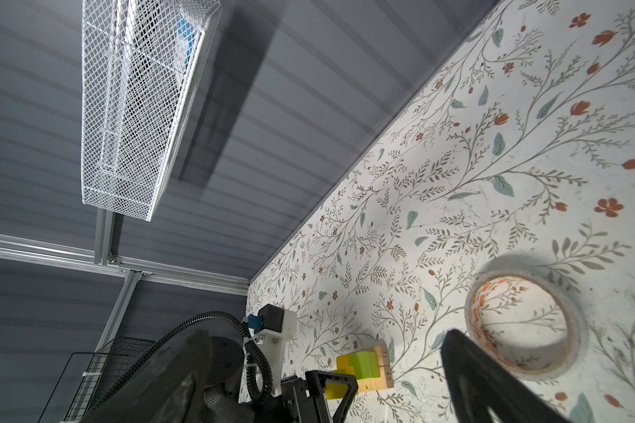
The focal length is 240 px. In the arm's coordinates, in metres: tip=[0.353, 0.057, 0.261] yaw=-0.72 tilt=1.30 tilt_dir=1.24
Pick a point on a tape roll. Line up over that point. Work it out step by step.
Tape roll: pixel (525, 322)
Spot straight below the gripper: (545, 367)
Offset right in the image ≈ 0.000 m
Offset up in the image ≈ 0.036 m
Image right, in the arm's axes = (cos(yaw), sin(yaw)) = (cos(-0.72), sin(-0.72)) = (0.752, -0.659)
Image up, in the arm's axes = (-sin(yaw), cos(yaw)) = (0.659, 0.752)
Move = offset right · image right + offset up · image up = 0.000 · (0.752, -0.659) + 0.036 · (0.659, 0.752) = (0.024, 0.027) m
Target = tip + move = (0.353, 0.057) + (0.024, 0.027) = (0.377, 0.084) m
Length of the move = √(0.024² + 0.027²) = 0.036 m
Lined up already (within 0.02 m)? 0.036 ≥ 0.02, so no
